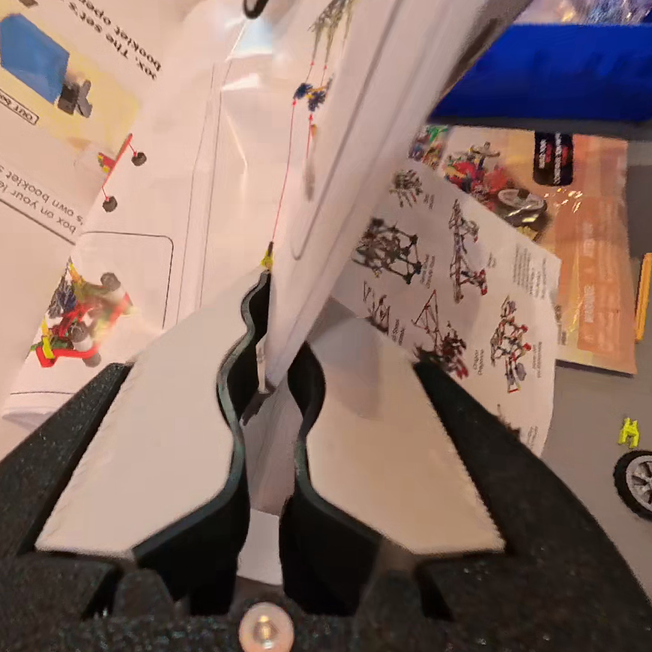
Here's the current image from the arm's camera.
**From this vantage point, how far off is point (382, 141)? A rough figure will do.**
0.06 m or so.

**How far is point (105, 218) located from point (229, 381)? A rough figure will do.**
About 0.10 m, straight-line.

**Please report the distance between the lens and point (614, 72). A rough figure will do.**
It's 0.47 m away.

**Please report the distance between the lens and point (450, 492). A rough figure will do.**
About 0.07 m.

**Which has more distance from the camera: point (229, 381) or point (248, 449)?**
Point (248, 449), I'd say.

